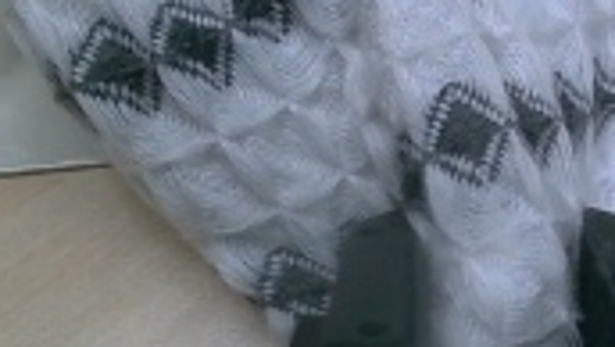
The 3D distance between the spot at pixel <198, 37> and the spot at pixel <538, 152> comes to 4 cm.
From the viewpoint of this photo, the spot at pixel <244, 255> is 10 cm away.
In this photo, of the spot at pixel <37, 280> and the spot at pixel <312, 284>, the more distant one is the spot at pixel <37, 280>.
